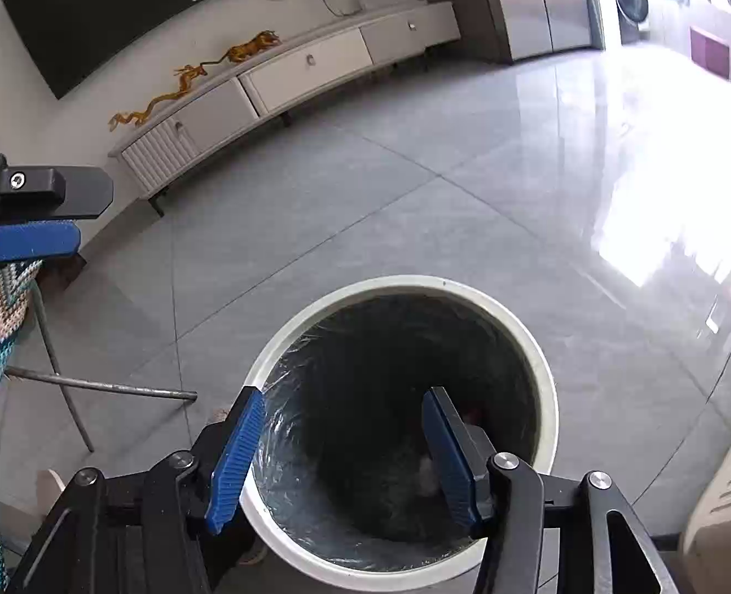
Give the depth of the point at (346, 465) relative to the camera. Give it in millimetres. About 351 millimetres
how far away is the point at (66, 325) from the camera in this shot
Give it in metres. About 1.063 metres
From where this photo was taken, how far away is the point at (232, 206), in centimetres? About 107.7 centimetres
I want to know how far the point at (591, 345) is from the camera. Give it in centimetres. About 44.3 centimetres
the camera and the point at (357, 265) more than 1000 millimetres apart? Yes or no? No
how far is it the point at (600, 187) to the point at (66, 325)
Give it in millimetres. About 1971 millimetres
